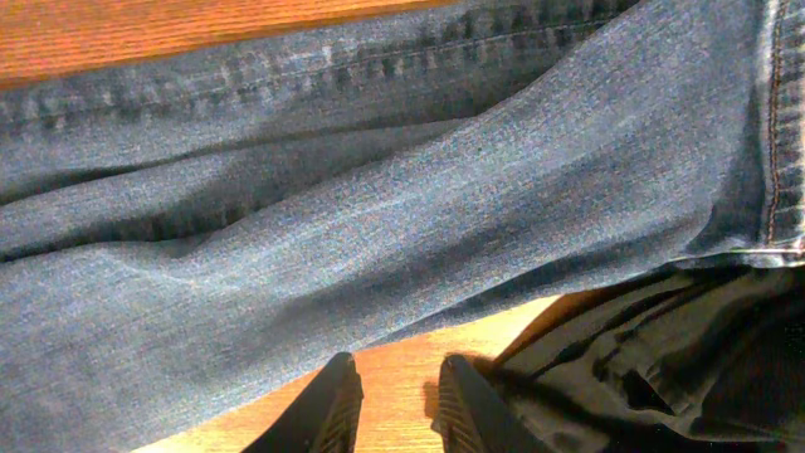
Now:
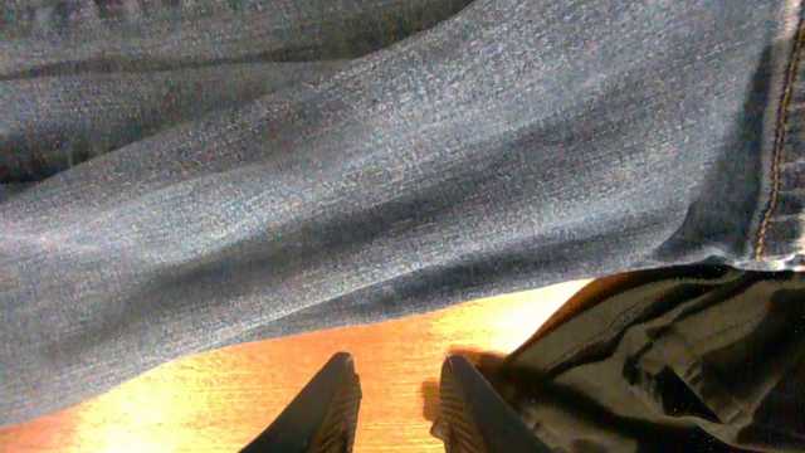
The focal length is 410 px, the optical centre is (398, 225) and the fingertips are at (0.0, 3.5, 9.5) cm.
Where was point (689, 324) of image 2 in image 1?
[650, 328]
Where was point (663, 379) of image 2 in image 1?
[628, 379]
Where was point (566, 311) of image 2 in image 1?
[544, 323]
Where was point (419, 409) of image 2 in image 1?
[420, 411]
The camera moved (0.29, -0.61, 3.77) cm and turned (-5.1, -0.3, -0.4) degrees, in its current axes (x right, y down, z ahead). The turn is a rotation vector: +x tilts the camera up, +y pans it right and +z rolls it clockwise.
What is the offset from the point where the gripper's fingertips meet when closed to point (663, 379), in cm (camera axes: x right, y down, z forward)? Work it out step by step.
Same point in image 1: (628, 379)
Lens distortion: small
With the camera's turn undone = (628, 379) rotated by (5.1, 0.3, 0.4) degrees = (623, 341)
Parallax in x = 623 - 663 = -40 px
Pixels from centre = 623 - 398 = 225 px
Depth = (focal length * move right - pixels from centre * move ahead) / parallax = (410 * 0.29 - 225 * 3.77) / (-40) = (118.9 - 848.25) / (-40) = -729.35 / (-40) = 18.2 cm
Right of the camera: about 11.9 cm
Down from the camera: about 6.9 cm
From the fingertips = (right, down, depth) - fingertips = (11.9, 6.9, 18.2) - (0.0, 3.5, 9.5) = (11.9, 3.4, 8.7) cm
Is that point where the fingertips would close? no
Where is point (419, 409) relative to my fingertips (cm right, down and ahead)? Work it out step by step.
Same point in image 1: (420, 411)
Lens distortion: small
With the camera's turn undone = (420, 411) rotated by (5.1, 0.3, 0.4) degrees = (420, 369)
Parallax in y = 369 - 409 = -40 px
Pixels from centre = 369 - 225 = 144 px
Depth = (focal length * move down - pixels from centre * move ahead) / parallax = (410 * (-0.61) - 144 * 3.77) / (-40) = (-250.1 - 542.88) / (-40) = -792.98 / (-40) = 19.8 cm
Right of the camera = (x - centre x) * depth / focal length = (419 - 398) * 19.8 / 410 = 1.0 cm
Down from the camera = (y - centre y) * depth / focal length = (409 - 225) * 19.8 / 410 = 8.9 cm
From the fingertips = (right, down, depth) - fingertips = (1.0, 8.9, 19.8) - (0.0, 3.5, 9.5) = (1.0, 5.4, 10.3) cm
Is that point where the fingertips would close? no
